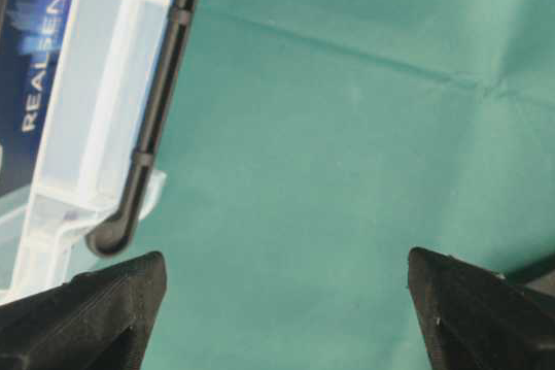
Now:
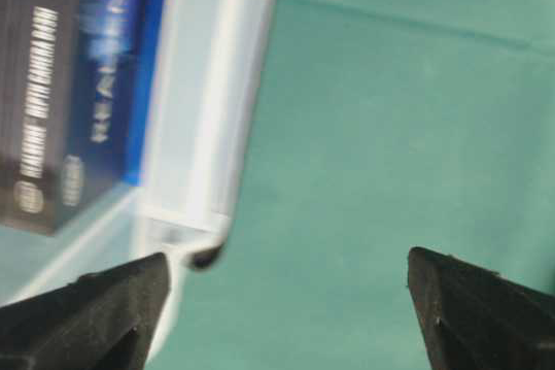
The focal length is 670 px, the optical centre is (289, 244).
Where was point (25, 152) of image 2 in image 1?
out of view
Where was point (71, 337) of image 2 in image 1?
on the gripper
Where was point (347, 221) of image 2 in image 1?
[272, 229]
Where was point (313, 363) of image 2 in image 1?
[233, 365]
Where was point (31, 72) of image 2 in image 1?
out of view
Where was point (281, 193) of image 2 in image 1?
[212, 198]
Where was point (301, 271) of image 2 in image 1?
[226, 275]
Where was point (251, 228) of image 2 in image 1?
[181, 229]
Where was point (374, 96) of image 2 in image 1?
[303, 113]
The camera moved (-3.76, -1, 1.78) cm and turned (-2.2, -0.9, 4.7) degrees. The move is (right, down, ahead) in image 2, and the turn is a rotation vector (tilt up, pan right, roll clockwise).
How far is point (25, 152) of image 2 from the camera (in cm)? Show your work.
Same point in image 1: out of view, so can't triangulate
Depth by eye ≈ 24.7 cm
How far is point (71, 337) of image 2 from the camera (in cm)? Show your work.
Same point in image 1: it moves with the camera, so can't triangulate
Depth by eye ≈ 10.6 cm
